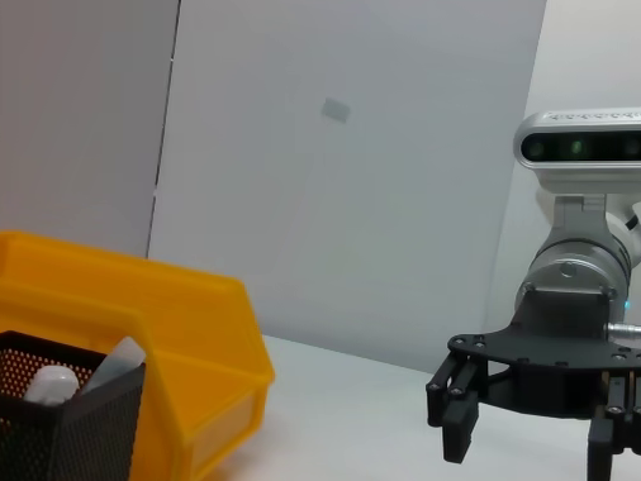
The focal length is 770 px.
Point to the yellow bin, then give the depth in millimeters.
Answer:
(131,319), 392 millimeters

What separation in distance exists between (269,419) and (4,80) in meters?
0.345

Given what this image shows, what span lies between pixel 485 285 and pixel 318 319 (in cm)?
19.2

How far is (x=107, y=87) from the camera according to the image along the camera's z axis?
30.51 inches

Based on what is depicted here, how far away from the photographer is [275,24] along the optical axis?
2.826 feet

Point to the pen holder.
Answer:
[29, 468]

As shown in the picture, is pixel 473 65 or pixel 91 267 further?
pixel 473 65

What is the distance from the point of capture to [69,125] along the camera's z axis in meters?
0.726

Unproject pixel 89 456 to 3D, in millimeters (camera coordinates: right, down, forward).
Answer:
(-93, 87, 312)

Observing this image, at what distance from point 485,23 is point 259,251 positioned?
35.0 centimetres

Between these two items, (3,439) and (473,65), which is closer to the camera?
(3,439)

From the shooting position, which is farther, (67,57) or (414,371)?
(414,371)

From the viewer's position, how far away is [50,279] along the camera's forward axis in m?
0.552

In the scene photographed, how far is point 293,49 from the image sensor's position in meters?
0.860

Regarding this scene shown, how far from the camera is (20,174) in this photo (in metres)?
0.674

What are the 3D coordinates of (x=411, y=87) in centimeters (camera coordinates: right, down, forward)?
(9.8, -16.5, 83.6)

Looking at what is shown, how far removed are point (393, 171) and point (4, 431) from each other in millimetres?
610

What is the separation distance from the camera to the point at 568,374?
367mm

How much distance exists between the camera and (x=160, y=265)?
536 mm
